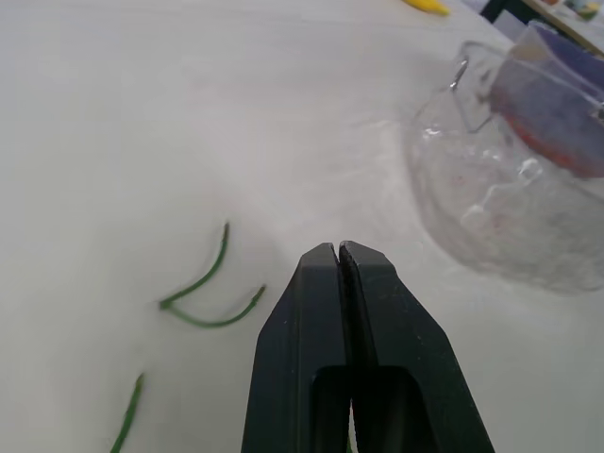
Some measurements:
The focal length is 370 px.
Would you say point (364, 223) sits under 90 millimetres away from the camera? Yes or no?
no
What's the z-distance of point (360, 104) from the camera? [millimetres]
Its depth is about 290 millimetres.
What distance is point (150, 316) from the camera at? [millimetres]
It's about 133 millimetres away.
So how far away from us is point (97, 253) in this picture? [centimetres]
Looks like 13.9 centimetres.
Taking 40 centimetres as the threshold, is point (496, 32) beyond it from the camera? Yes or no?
yes
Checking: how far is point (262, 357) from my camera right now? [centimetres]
Point (262, 357) sits about 6.3 centimetres away.
